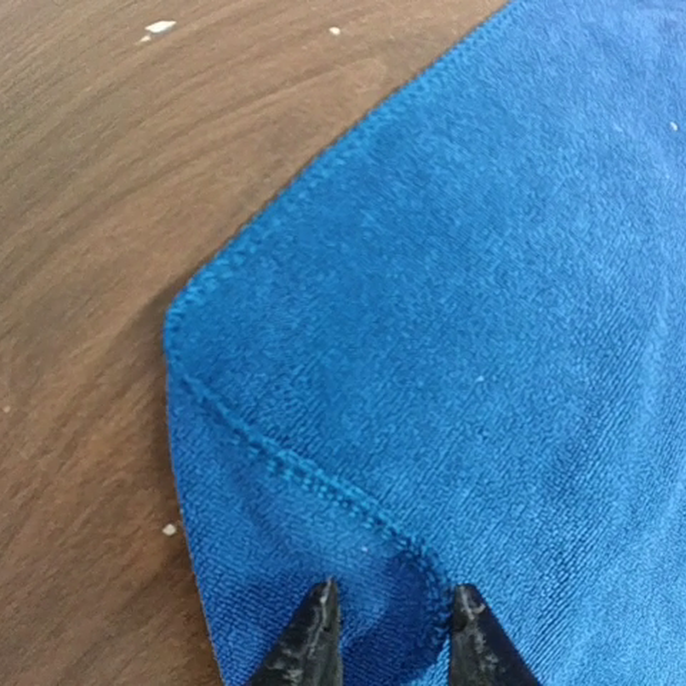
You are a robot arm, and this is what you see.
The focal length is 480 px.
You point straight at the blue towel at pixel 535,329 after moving 35 millimeters right and 45 millimeters up.
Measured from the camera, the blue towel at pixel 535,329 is 117 millimeters away.
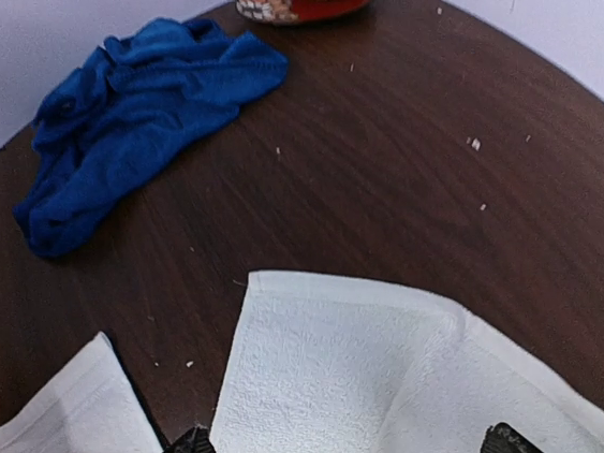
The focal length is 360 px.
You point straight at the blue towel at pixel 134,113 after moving 170 millimeters left and 94 millimeters up.
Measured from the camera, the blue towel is 244 millimeters away.
